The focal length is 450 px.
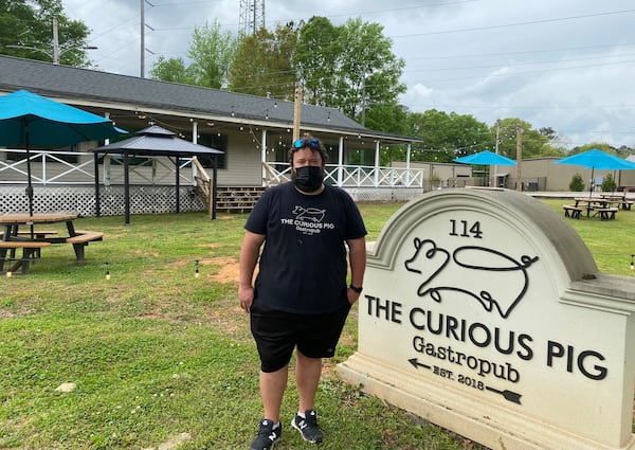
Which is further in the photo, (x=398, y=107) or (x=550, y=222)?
(x=398, y=107)

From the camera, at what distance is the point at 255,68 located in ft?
132

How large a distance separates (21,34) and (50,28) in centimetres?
320

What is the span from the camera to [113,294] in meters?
4.98

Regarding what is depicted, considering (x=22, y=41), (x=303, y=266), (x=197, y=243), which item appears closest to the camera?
(x=303, y=266)

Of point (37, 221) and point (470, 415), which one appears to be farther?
point (37, 221)

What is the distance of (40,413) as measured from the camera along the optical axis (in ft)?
8.46

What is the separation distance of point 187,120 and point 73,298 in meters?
11.6

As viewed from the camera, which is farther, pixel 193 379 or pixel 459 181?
pixel 459 181

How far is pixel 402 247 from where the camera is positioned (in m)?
2.72

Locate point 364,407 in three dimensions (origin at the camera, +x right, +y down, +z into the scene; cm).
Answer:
(29, 111, 275)

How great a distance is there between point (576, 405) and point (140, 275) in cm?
514

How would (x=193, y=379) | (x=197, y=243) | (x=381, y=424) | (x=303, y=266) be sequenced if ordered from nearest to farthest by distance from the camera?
(x=303, y=266)
(x=381, y=424)
(x=193, y=379)
(x=197, y=243)

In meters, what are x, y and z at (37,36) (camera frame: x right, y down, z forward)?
(-20.54, -13.82, 33.12)

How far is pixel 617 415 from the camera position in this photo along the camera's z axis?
2.01 metres

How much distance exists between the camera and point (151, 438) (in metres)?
2.36

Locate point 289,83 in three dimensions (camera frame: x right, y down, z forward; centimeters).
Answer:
(-256, -1295, 4122)

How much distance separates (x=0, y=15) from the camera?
1183 inches

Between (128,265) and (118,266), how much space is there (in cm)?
14

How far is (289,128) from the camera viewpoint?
17250 millimetres

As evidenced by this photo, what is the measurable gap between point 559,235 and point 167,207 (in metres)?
13.4

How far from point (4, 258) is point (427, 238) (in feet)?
18.0

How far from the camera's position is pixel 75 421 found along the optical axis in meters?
2.50
